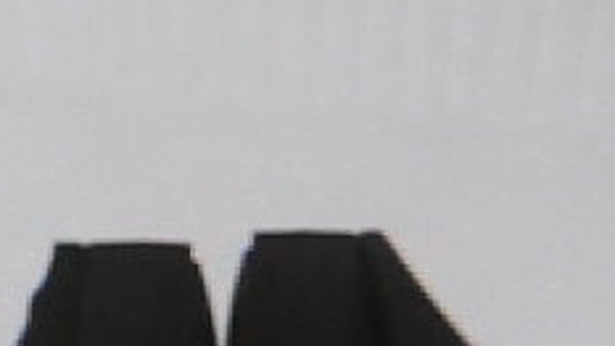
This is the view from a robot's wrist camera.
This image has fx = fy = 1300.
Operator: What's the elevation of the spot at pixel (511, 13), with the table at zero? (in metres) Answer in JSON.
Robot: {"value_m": 0.00}
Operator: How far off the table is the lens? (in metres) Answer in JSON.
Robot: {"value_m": 0.27}
